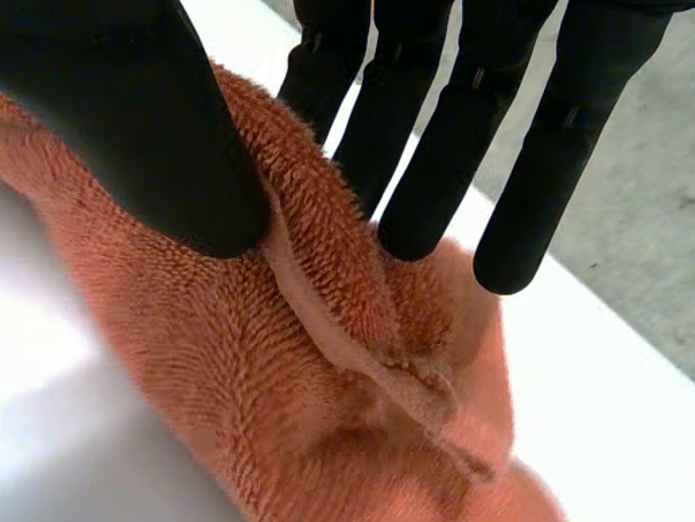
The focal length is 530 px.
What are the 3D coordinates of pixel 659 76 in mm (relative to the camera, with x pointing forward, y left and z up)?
(427, -249, 147)

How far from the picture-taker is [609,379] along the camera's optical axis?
0.344 m

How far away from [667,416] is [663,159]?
20.8 centimetres

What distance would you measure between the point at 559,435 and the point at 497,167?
0.306m

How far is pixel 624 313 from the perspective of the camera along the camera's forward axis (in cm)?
47.3

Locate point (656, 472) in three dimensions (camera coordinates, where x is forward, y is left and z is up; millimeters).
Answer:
(284, -167, -115)

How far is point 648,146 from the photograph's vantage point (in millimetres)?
440

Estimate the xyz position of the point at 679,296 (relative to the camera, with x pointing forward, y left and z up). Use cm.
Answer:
(45.1, -28.2, -3.0)

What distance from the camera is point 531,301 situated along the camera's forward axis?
379mm

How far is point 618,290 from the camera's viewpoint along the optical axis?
0.473 metres

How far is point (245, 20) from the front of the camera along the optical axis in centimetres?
50.1

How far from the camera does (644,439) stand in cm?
30.8

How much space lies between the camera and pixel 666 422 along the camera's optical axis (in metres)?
0.346

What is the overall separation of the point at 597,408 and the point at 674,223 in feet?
0.731

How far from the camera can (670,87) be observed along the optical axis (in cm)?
42.5

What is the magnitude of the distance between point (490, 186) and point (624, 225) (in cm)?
12.2

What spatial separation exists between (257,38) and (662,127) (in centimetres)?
35.3

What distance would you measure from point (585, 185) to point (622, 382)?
0.188 meters
